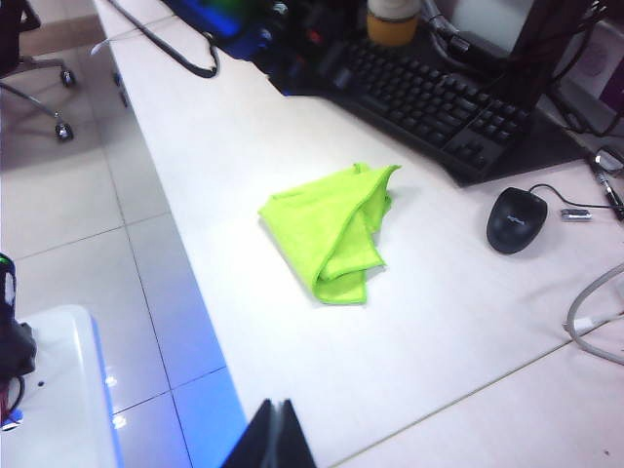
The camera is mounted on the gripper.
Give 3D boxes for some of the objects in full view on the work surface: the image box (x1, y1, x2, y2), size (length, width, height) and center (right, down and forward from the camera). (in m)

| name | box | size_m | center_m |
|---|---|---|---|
| green cloth | [259, 163, 399, 304] | [0.176, 0.175, 0.037] | [0.044, -0.010, 0.547] |
| black computer mouse | [487, 187, 548, 254] | [0.090, 0.060, 0.033] | [0.253, -0.014, 0.556] |

